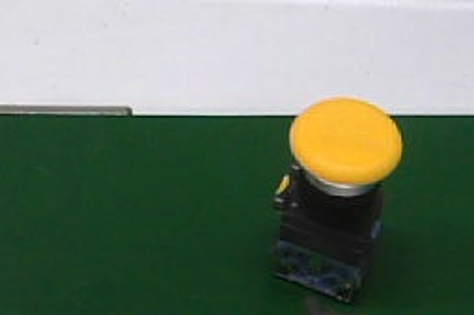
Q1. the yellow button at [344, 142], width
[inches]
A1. 1.5

